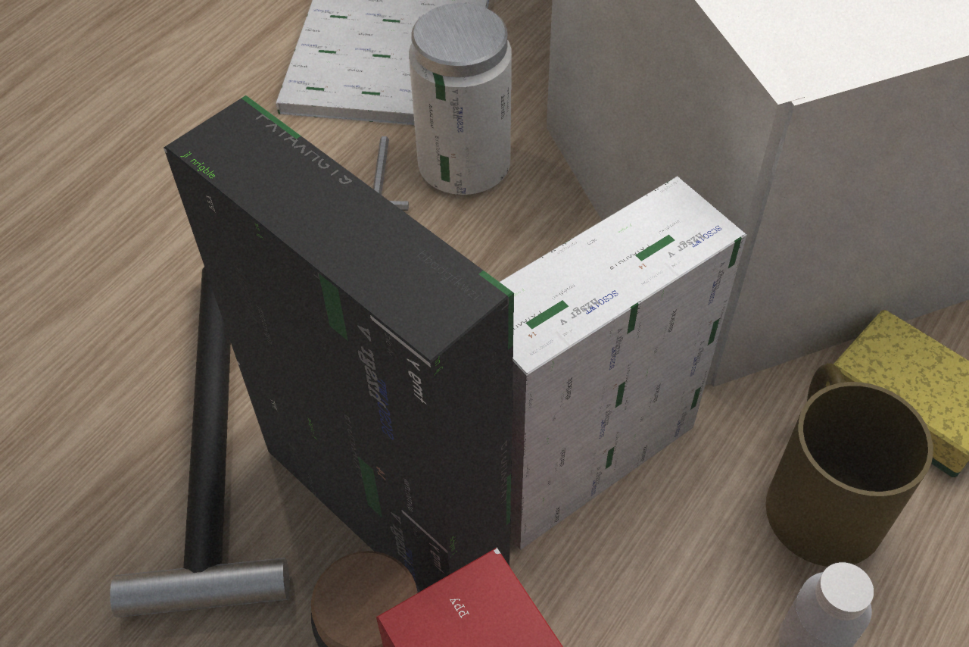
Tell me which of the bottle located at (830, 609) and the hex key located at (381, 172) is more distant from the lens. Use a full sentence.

Between the bottle located at (830, 609) and the hex key located at (381, 172), the greater distance from the camera belongs to the hex key.

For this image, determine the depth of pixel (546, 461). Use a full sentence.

From where the picture was taken, pixel (546, 461) is about 65.8 cm away.

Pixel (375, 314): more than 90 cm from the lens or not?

Nope.

